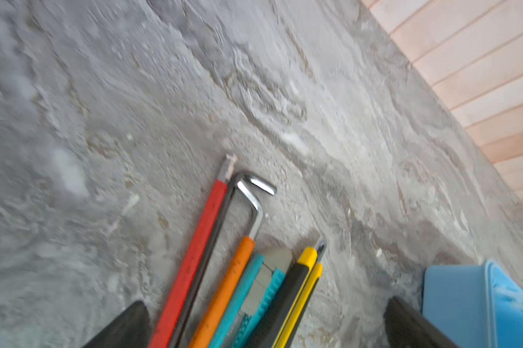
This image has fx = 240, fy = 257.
**Question:** Suppose the gripper grabbed at its current spot and missed the red pencil at 164,329; from the camera's view, was the miss to the right or left of the red pencil at 164,329? Format: JSON
**Answer:** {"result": "right"}

**Question:** Say someone nudges the red pencil at 164,329 straight away from the middle of the picture. Would it slide left or right? Format: JSON
**Answer:** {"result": "left"}

